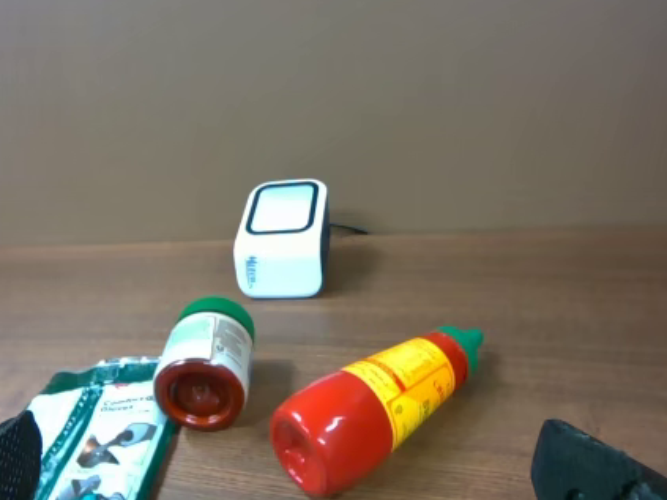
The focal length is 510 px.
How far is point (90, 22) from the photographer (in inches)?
22.74

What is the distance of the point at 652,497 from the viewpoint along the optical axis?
0.07 meters

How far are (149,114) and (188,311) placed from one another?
1.105ft

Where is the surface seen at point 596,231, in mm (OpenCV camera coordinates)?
(283, -20, 579)

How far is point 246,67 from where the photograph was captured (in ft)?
1.88

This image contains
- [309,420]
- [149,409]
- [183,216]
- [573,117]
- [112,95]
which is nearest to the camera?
[309,420]

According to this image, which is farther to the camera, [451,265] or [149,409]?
[451,265]

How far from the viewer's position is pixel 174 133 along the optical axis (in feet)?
2.05

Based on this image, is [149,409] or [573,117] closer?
[149,409]

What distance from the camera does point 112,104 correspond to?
0.62 metres

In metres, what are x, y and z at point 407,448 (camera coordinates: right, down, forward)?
(0.046, 0.126, 0.328)

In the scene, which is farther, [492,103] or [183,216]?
[183,216]

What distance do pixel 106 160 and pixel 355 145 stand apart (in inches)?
13.11

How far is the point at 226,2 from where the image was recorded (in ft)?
1.79

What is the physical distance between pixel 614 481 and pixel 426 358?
0.26 metres

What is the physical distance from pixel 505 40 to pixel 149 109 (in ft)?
1.34

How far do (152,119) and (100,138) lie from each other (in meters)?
0.08

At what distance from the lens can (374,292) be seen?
51.0 centimetres

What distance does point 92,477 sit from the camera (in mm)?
307

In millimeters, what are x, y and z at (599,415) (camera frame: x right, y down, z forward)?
(169, 106, 339)

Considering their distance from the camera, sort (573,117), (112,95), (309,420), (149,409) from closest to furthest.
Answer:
(309,420) → (149,409) → (573,117) → (112,95)

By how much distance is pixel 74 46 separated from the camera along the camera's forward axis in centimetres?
59.4

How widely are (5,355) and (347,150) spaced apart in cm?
42.3
